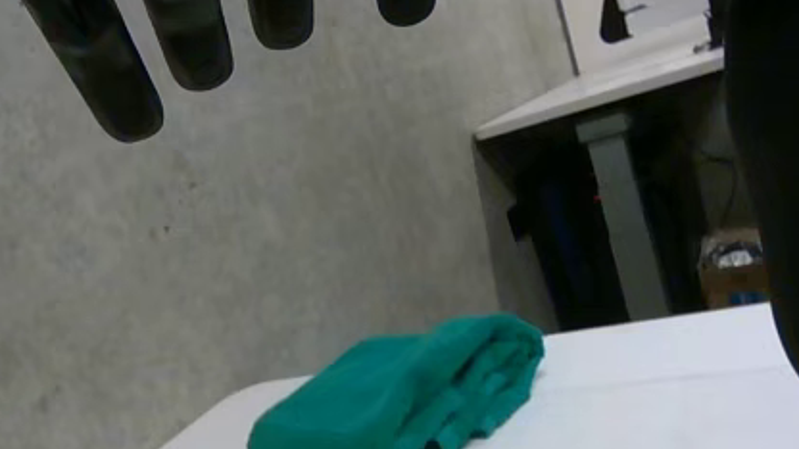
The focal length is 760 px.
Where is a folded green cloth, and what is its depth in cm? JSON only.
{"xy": [408, 400], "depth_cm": 53.5}
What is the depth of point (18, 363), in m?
0.678
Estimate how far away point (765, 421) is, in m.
0.471
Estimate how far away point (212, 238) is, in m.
0.926
